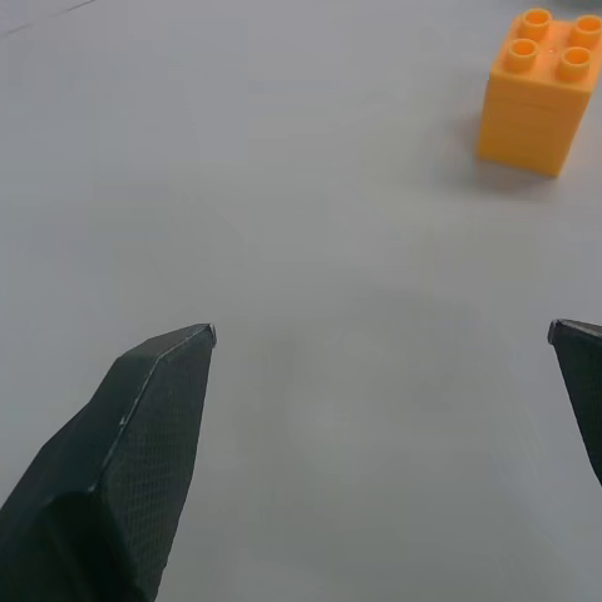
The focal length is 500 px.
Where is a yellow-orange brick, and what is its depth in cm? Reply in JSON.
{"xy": [548, 85], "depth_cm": 14.6}
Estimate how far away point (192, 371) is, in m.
0.087
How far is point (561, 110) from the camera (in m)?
0.150
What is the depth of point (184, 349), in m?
0.083
